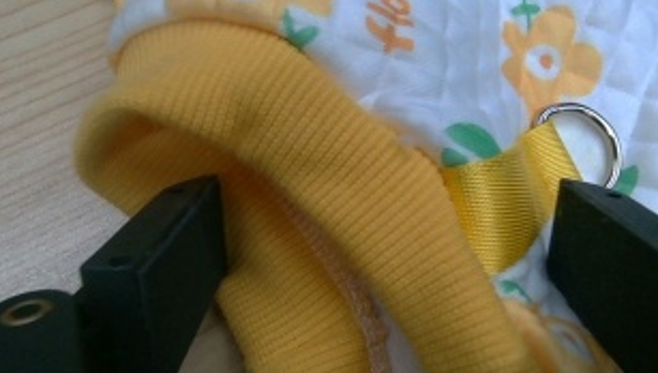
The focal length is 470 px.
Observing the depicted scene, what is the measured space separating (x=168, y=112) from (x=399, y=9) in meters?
0.044

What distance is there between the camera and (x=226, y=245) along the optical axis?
0.088 metres

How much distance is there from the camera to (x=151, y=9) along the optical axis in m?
0.078

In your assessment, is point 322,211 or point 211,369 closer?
point 322,211

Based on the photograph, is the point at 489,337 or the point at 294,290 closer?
the point at 489,337

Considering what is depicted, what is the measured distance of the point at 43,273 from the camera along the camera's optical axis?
0.101 meters

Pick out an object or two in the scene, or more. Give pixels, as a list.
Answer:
- silver metal ring (579, 133)

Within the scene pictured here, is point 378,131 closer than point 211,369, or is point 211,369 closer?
point 378,131

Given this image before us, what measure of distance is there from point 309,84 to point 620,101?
7.7 cm

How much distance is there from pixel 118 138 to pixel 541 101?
8.7 centimetres

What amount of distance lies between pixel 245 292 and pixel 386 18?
0.056m

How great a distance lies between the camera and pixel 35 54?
4.69 inches

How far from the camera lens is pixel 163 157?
0.270 feet

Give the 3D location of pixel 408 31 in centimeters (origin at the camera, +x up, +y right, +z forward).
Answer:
(2.8, 1.4, 8.2)

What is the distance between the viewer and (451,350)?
0.210 feet

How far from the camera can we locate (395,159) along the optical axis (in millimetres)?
66

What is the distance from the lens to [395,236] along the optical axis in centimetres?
6.6

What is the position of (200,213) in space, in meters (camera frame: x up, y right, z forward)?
(-0.004, -0.021, 0.076)
